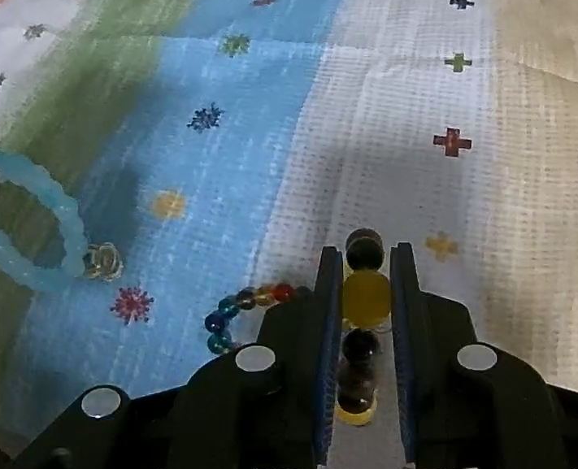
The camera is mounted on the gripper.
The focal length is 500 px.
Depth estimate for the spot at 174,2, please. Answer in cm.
35.0 cm
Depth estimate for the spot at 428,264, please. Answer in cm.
22.7 cm
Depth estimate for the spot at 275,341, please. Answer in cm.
9.1 cm
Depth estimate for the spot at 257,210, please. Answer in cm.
25.6 cm
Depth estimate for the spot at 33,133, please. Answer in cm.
30.2 cm
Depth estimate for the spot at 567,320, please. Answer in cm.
20.2 cm
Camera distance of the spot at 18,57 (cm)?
34.4 cm
